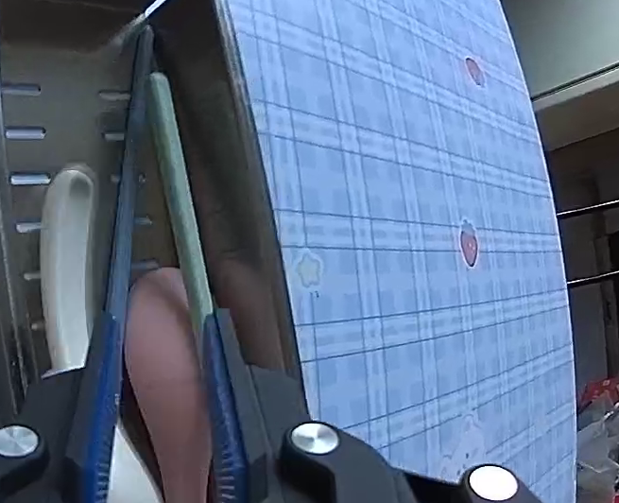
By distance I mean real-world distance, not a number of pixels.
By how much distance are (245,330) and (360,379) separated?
10.2 centimetres

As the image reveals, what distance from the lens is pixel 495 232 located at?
41.3 cm

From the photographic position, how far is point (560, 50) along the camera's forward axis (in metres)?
1.624

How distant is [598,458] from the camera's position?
218.6cm

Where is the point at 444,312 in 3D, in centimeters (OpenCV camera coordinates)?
(8.1, 3.7, 34.1)

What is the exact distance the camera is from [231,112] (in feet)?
0.609

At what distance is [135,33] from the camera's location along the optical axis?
8.22 inches

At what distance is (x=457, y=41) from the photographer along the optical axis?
0.436m

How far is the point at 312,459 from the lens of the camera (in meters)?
0.080

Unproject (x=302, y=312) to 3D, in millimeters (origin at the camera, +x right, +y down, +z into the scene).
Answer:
(-2, 26, 252)

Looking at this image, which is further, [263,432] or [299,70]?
[299,70]

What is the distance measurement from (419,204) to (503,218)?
12.1 cm

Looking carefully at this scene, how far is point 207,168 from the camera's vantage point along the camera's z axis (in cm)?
19.4

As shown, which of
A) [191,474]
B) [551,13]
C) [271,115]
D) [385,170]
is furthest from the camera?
[551,13]

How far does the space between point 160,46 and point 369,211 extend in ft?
0.464

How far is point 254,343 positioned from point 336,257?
0.317 ft

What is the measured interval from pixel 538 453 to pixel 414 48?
0.321 m

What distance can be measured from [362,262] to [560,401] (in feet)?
0.987

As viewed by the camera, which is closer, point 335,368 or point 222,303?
point 222,303

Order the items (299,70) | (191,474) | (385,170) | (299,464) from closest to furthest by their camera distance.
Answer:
(299,464) → (191,474) → (299,70) → (385,170)

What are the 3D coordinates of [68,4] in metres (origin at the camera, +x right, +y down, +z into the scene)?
(-0.086, -0.091, 0.187)

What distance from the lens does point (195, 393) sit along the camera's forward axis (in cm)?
18.2

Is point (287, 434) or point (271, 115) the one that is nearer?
point (287, 434)
